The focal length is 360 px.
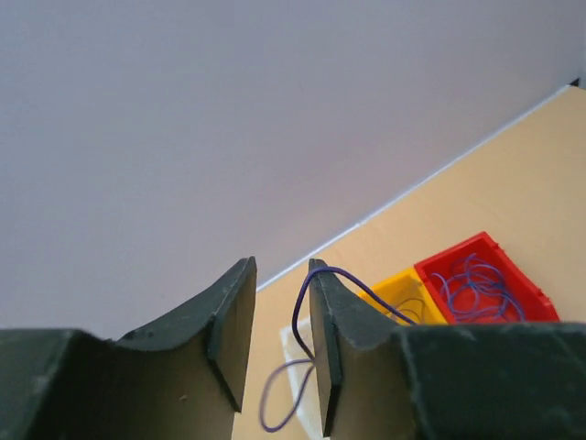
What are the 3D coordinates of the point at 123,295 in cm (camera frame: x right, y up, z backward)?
(-32.9, -13.4, -67.9)

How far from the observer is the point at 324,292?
0.331ft

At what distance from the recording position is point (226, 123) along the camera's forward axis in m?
0.552

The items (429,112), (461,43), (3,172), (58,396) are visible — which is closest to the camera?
(58,396)

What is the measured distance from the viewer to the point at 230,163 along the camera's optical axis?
59.4 centimetres

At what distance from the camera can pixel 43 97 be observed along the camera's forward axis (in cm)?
44.6

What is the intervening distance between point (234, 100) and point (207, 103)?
0.134 ft

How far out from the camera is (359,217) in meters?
0.768

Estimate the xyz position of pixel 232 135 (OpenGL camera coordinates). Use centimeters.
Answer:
(-10.0, 14.2, -56.6)

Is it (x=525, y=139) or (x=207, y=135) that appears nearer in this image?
(x=207, y=135)

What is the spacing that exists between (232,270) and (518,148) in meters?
0.760

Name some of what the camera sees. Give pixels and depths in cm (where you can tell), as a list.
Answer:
- red bin (456, 257): 55.2 cm
- purple cable (295, 320)

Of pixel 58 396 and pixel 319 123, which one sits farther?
pixel 319 123

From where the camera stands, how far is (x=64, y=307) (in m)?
0.645

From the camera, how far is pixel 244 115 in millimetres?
553

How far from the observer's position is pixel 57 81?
44.1cm

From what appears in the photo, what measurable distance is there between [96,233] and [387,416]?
64.0cm

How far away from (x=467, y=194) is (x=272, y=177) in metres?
0.379
